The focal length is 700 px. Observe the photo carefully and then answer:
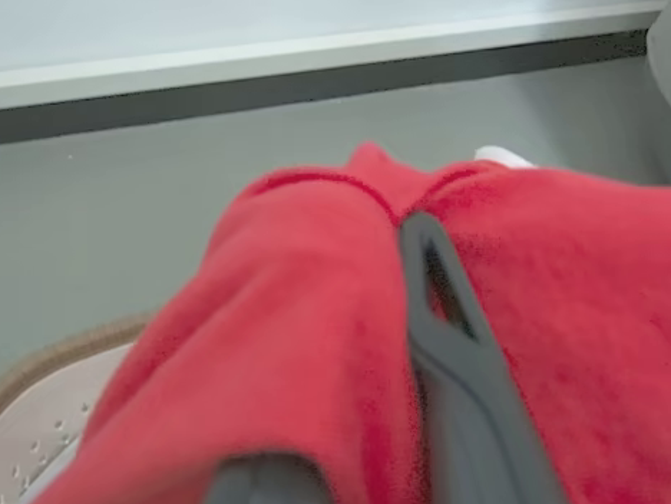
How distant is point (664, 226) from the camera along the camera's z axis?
96 millimetres

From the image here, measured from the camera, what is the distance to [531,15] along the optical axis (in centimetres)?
61.9

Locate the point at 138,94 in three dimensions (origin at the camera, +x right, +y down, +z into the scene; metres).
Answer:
(-0.155, -0.125, 0.549)

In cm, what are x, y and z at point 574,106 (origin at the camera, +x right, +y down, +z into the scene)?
(23.5, -14.2, 66.6)

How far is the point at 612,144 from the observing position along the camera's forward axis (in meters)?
0.65

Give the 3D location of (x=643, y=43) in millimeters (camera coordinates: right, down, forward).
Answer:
(317, -213, 687)

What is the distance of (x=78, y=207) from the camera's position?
0.53 m

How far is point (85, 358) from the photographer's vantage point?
0.32 meters

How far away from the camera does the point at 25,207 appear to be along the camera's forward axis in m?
0.52

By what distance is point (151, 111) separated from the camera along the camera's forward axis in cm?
56.6

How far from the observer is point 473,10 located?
59.4 centimetres

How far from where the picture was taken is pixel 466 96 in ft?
2.13
